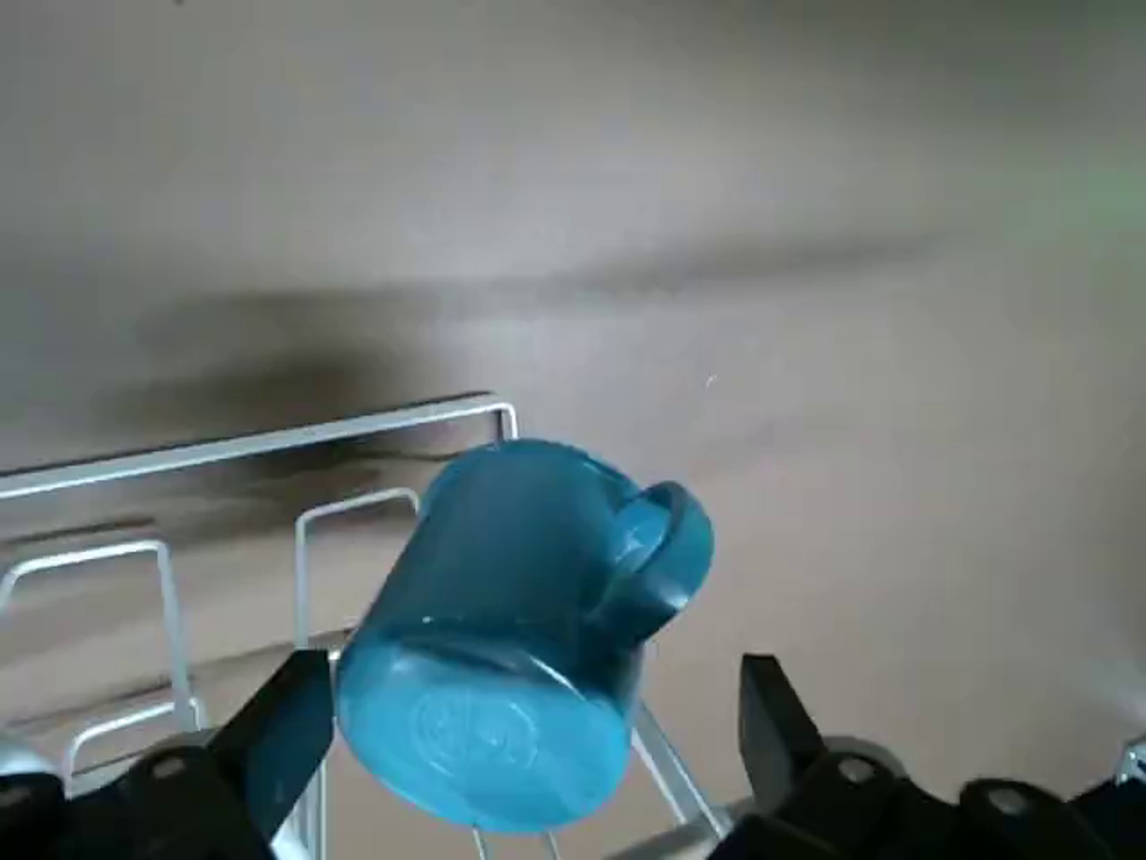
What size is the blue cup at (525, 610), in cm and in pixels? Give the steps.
True size: about 9.0 cm
Endpoints: (440, 816), (589, 457)
Size in pixels = sqrt((589 - 440)^2 + (816 - 457)^2) = 389 px
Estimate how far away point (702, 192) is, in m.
0.29
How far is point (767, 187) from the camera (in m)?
0.31
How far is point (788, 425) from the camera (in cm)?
36.2
